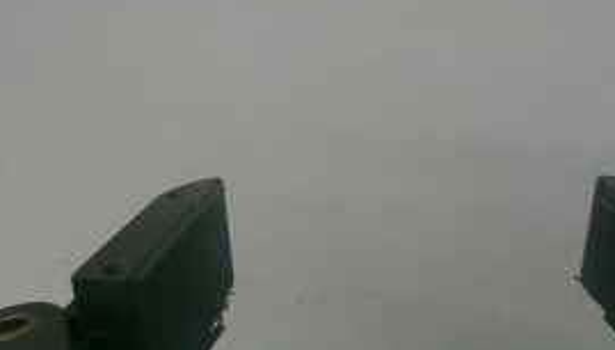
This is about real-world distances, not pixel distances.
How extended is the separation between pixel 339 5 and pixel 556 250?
5.99 inches

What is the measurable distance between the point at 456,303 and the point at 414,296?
0.51 inches

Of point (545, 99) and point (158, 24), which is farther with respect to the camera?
point (158, 24)

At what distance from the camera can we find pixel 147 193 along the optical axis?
194mm

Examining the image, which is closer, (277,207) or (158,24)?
(277,207)

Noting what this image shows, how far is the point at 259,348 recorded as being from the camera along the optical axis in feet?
0.494

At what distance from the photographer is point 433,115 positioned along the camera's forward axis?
7.56 inches

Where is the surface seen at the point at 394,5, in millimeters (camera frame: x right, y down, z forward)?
(41, -79, 234)

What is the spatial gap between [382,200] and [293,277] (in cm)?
4.1

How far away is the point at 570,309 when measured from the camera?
0.453ft

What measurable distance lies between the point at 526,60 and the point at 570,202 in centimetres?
7.0

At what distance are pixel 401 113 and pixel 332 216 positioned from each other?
0.053 meters

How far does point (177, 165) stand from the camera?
0.200 meters

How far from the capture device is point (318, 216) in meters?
0.175

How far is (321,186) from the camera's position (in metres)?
0.182

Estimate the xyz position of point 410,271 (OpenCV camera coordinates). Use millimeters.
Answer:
(33, 31, 156)

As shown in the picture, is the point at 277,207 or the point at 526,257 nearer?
the point at 526,257

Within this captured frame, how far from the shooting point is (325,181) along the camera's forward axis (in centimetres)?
18.3

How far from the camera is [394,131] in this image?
0.191 meters

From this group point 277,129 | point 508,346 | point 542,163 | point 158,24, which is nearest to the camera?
point 508,346

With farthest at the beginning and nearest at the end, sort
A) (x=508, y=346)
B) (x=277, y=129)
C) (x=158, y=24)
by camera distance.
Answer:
1. (x=158, y=24)
2. (x=277, y=129)
3. (x=508, y=346)

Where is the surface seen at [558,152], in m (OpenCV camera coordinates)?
(0.091, -0.009, 0.171)
